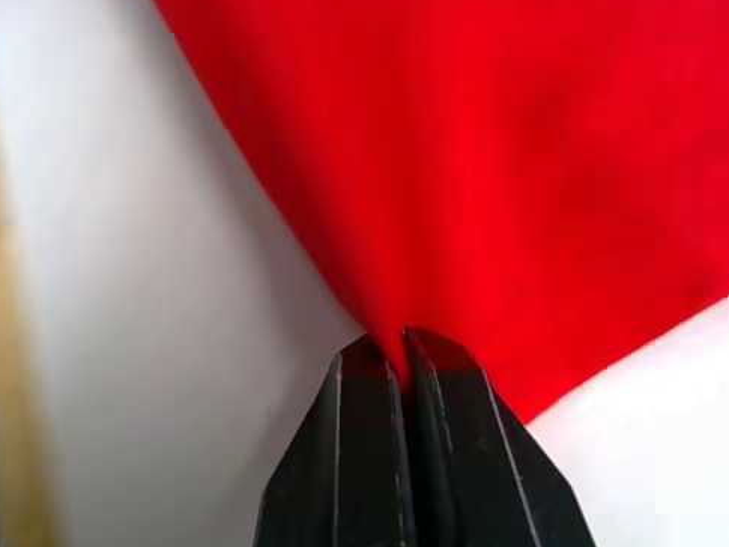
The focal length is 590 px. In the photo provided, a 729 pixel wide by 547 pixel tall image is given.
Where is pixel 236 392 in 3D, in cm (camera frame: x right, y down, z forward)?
(-2.2, 2.0, 9.9)

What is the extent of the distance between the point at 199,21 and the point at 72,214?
0.04 m

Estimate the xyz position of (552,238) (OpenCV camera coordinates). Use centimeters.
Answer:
(3.5, -0.7, 10.8)

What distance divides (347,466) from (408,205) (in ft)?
0.17

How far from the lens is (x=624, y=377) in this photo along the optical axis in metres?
0.11

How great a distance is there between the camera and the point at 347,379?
0.240 feet

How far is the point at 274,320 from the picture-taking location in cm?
10.3

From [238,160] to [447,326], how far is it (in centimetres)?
5.2

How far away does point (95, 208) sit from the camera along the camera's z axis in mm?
111

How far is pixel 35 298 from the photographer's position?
10.3 centimetres

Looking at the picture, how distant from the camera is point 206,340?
0.339ft

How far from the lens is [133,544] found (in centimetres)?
8.9

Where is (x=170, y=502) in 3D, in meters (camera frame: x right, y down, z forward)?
(-0.031, 0.036, 0.091)

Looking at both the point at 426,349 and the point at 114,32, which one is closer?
the point at 426,349

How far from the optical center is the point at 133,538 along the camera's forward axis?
3.50 inches

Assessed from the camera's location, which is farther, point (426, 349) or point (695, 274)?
point (695, 274)

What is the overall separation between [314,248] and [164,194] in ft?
0.11

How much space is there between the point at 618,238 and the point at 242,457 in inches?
3.10

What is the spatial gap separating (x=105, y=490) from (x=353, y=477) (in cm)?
5.4

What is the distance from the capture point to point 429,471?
65mm
